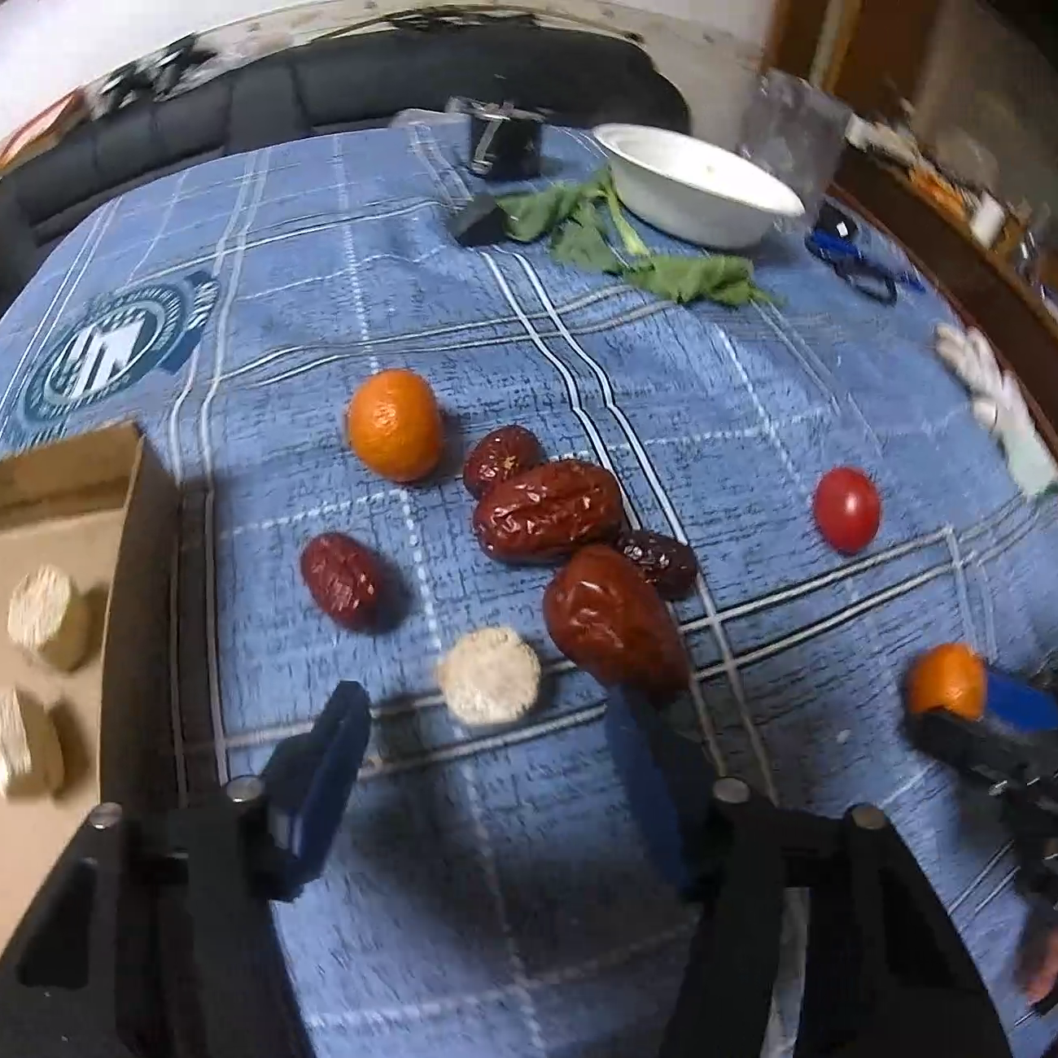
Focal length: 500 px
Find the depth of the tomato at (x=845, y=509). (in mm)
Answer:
143
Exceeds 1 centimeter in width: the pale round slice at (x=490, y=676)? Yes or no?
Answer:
yes
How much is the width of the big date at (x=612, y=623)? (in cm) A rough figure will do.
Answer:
3
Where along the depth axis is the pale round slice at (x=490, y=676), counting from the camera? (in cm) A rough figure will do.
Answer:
12
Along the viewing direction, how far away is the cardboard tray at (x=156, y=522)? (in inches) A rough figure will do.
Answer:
5
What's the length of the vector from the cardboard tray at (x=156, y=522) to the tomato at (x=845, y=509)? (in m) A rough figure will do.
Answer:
0.23
